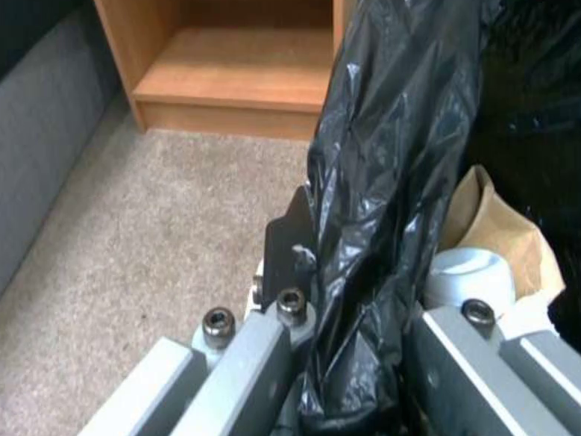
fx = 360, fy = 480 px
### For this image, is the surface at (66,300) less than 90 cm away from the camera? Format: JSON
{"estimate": true}

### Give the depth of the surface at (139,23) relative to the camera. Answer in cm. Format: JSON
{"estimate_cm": 64.1}

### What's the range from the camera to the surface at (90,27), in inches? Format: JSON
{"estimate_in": 25.7}

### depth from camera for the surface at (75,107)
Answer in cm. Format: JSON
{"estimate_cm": 63.7}

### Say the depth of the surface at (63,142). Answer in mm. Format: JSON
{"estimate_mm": 611}

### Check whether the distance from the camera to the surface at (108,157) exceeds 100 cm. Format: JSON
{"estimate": false}

